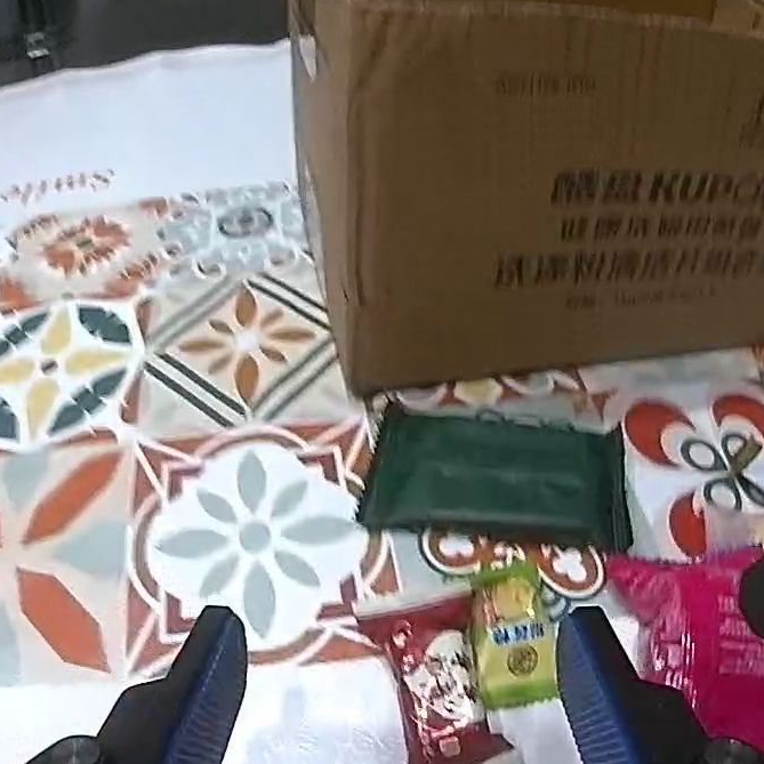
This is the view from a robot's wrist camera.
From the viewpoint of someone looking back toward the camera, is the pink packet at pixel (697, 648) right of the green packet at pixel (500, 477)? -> no
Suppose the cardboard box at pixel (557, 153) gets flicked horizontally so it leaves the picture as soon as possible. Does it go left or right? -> right
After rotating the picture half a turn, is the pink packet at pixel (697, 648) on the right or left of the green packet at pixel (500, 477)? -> left
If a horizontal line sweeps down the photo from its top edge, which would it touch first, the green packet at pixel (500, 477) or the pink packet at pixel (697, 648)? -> the green packet
